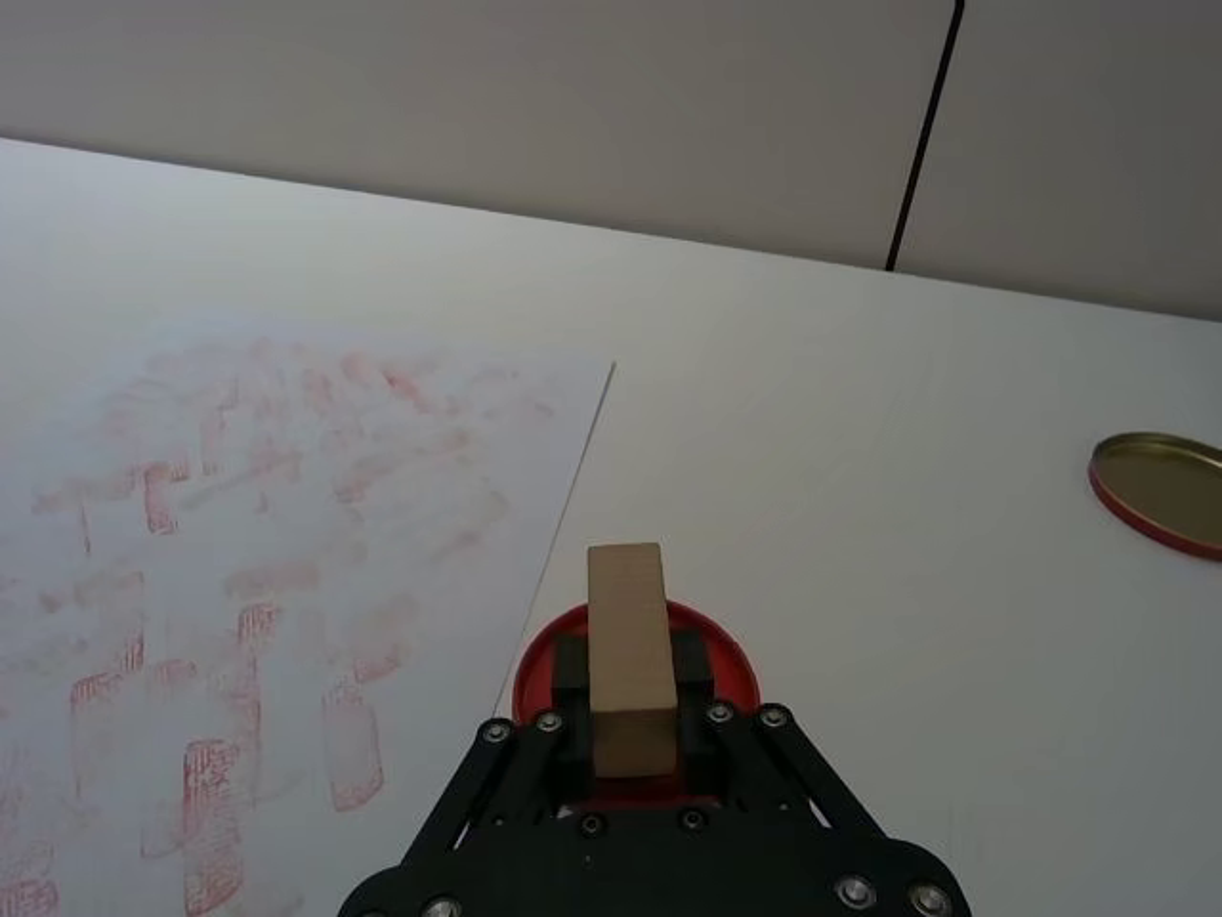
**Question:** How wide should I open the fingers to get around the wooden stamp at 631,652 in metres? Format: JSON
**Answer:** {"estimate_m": 0.018}

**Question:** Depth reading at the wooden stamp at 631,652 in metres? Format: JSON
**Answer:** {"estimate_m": 0.162}

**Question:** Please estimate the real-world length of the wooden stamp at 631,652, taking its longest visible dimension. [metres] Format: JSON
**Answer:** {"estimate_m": 0.052}

